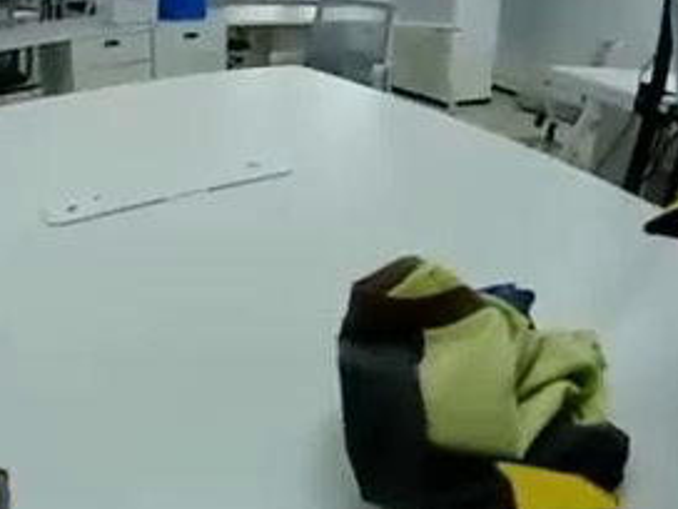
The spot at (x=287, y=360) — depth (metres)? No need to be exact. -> 0.35
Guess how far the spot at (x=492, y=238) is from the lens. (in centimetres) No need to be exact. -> 54
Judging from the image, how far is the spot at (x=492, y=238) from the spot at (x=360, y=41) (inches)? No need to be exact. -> 97
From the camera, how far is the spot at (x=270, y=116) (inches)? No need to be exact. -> 34
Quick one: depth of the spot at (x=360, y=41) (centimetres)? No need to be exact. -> 273
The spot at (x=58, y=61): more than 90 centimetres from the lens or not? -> yes
